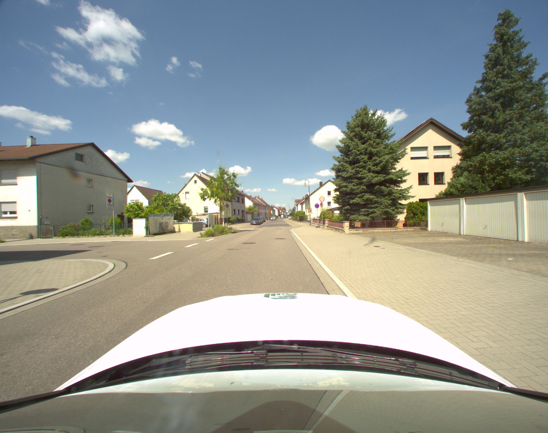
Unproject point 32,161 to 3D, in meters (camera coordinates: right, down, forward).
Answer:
(-22.36, -4.81, 18.69)

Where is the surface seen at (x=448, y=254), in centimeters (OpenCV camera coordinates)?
(576, 130, 694)

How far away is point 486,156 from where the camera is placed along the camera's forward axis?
14370 millimetres

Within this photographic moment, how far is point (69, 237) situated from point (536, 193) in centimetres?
3146

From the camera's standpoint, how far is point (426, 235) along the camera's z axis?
488 inches

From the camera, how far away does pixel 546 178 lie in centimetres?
1298

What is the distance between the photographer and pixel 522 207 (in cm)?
907

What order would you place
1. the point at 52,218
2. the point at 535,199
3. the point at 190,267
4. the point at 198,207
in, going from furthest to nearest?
the point at 198,207
the point at 52,218
the point at 535,199
the point at 190,267

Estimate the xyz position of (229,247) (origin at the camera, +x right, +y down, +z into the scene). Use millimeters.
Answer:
(-2474, 1640, 10449)

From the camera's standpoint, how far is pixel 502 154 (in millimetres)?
14039

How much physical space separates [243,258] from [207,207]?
116ft

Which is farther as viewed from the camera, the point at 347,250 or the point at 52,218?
the point at 52,218

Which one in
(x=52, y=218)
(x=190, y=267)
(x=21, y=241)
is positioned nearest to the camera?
(x=190, y=267)

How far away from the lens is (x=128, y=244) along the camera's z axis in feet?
45.1

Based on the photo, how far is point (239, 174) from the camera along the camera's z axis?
21.8m

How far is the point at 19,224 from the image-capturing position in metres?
18.7

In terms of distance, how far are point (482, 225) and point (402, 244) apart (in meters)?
5.37

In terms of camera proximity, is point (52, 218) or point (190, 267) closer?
point (190, 267)

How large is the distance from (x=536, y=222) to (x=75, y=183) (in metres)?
35.5

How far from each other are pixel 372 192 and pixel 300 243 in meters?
8.57

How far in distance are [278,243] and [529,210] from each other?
37.1 feet

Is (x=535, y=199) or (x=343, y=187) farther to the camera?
(x=343, y=187)

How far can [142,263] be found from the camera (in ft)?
24.3
